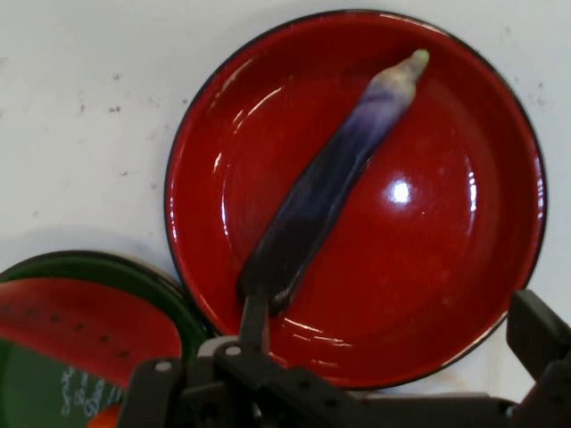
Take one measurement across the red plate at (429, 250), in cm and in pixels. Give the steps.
Real size ~ 24.3 cm
Edges: (189, 109), (527, 280)
Size in the image = sqrt((527 - 189)**2 + (280 - 109)**2) = 379 px
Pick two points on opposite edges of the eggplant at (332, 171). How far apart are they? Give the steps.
Real size ~ 3.2 cm
Edges: (312, 160), (354, 185)
Size in the image = sqrt((354 - 312)**2 + (185 - 160)**2) = 49 px
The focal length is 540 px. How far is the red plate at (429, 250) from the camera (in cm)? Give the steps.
Depth = focal length * real size / size in the image = 540 * 24.3 / 379 = 34.6 cm
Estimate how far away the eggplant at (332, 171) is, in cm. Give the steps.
Depth = focal length * real size / size in the image = 540 * 3.2 / 49 = 35.3 cm
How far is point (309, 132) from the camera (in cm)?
38.6
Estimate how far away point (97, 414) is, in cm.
39.5
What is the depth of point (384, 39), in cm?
35.9
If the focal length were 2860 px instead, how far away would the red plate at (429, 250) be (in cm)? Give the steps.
Depth = focal length * real size / size in the image = 2860 * 24.3 / 379 = 183.4 cm
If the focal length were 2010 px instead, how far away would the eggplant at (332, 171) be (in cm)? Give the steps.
Depth = focal length * real size / size in the image = 2010 * 3.2 / 49 = 131.3 cm
